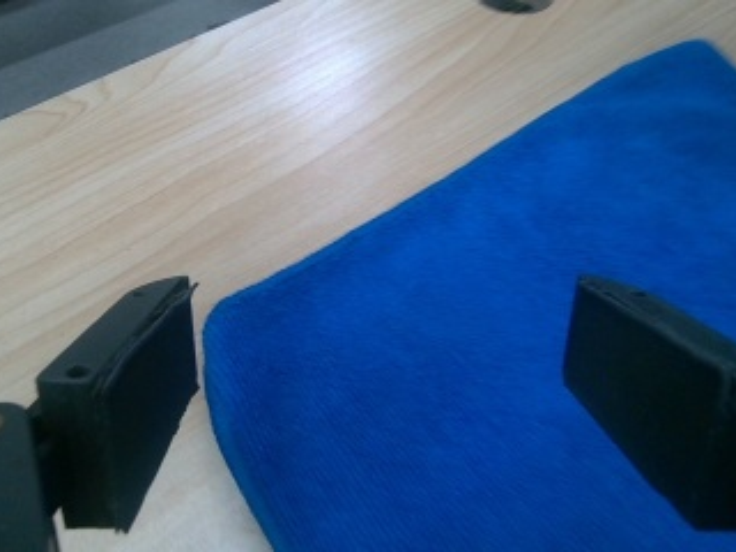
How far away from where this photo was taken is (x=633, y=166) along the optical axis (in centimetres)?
23.3

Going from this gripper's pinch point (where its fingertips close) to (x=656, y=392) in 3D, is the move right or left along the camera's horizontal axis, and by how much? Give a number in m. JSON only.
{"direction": "right", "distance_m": 0.044}

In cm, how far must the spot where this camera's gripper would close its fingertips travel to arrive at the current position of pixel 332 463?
6.9

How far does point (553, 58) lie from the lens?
278mm

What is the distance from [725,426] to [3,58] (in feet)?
5.29

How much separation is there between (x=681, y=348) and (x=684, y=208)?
0.17 m

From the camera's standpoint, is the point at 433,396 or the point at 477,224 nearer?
the point at 433,396

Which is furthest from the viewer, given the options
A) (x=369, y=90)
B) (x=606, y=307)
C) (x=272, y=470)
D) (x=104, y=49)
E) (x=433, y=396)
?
(x=104, y=49)

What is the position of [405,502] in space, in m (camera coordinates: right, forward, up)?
(0.011, 0.153, -0.069)

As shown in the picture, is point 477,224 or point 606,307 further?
point 477,224

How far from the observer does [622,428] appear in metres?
0.09

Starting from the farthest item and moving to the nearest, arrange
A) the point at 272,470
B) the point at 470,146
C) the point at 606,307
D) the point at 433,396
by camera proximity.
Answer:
1. the point at 470,146
2. the point at 433,396
3. the point at 272,470
4. the point at 606,307

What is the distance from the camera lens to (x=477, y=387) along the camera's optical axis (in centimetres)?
17.4

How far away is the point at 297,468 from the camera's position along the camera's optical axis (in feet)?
0.51

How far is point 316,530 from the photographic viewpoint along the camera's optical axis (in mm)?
147

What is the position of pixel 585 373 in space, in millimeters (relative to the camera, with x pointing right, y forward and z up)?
(40, 96, -18)

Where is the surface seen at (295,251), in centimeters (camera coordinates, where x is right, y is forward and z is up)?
(-3.0, 20.4, 1.0)

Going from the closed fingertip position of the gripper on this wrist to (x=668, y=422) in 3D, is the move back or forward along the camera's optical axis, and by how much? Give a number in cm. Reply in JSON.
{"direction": "back", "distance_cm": 3.7}

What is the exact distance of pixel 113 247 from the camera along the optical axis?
7.93 inches

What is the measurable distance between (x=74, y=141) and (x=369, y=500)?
21.4cm

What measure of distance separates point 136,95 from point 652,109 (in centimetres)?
26.0

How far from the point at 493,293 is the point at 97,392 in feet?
0.51

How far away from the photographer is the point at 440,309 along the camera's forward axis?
19.0 cm

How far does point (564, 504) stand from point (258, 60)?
25.2cm

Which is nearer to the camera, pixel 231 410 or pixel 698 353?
pixel 698 353

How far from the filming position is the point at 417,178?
22.7 centimetres

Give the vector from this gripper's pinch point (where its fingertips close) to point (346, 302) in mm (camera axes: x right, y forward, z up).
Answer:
(-9, 74, -2)
